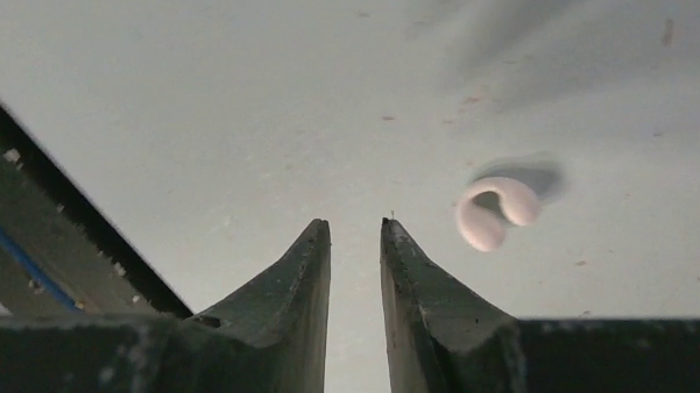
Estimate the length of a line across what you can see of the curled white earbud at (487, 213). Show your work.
True size ≈ 3.0 cm
Endpoints: (461, 233), (526, 185)
Size in pixels = √((526 - 461)² + (233 - 185)²) = 81 px
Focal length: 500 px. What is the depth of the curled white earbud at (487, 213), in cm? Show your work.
Depth = focal length · true size / size in pixels = 500 · 3.0 / 81 = 18.5 cm
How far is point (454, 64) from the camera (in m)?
0.15
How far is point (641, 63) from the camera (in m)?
0.14
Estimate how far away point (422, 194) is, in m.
0.18
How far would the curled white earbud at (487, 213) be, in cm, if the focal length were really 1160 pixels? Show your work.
Depth = focal length · true size / size in pixels = 1160 · 3.0 / 81 = 43.0 cm
